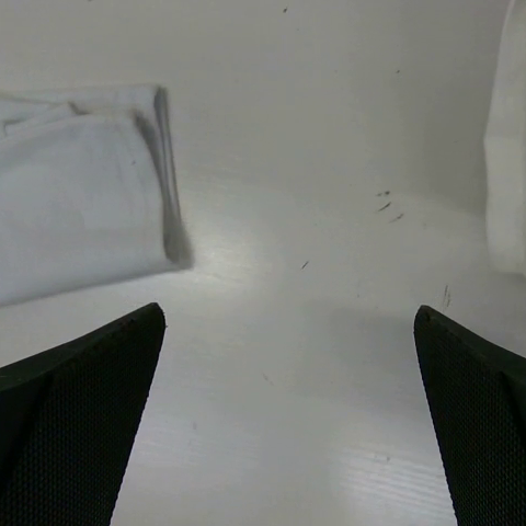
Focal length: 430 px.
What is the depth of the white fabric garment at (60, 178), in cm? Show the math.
Actual size: about 17.3 cm
Edges: (59, 91), (62, 291)
Size in the image = sqrt((62 - 59)^2 + (291 - 91)^2) = 200 px
Distance from the camera = focal length * actual size / size in the image = 430 * 17.3 / 200 = 37.2 cm
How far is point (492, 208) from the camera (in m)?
0.233
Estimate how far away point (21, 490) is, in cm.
7.6
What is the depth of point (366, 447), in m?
0.345
